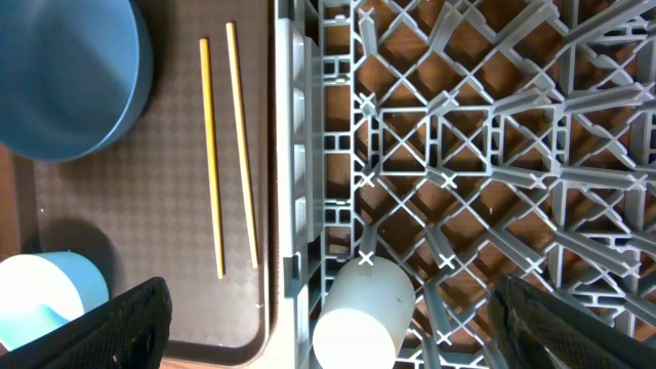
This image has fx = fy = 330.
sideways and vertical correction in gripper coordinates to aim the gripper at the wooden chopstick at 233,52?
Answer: 8.9 cm left / 5.3 cm up
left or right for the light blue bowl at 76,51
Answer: left
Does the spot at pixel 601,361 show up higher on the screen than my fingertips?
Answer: no
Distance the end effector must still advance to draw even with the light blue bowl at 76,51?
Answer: roughly 30.1 cm
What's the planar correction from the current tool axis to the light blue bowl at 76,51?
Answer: 26.6 cm left / 5.3 cm up
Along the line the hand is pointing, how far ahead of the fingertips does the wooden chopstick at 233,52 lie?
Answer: roughly 26.7 cm
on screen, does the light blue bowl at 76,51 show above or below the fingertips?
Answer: above
